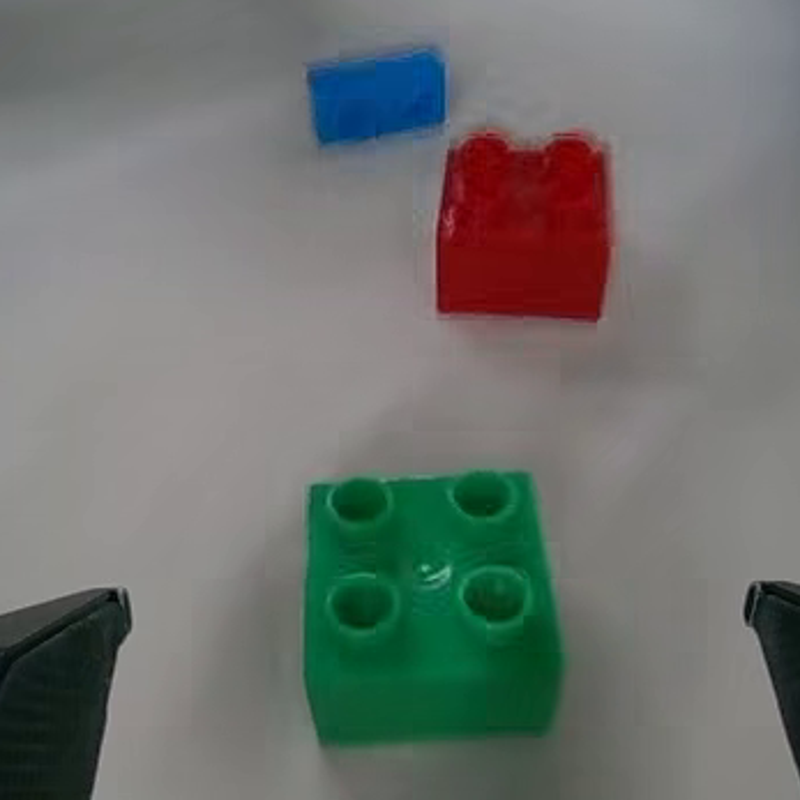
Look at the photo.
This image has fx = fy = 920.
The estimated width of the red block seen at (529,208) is 3.1 cm.
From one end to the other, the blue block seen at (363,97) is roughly 3.1 cm.
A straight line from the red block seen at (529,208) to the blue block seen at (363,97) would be 6.5 cm long.
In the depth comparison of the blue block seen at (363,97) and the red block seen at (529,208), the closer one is the red block.
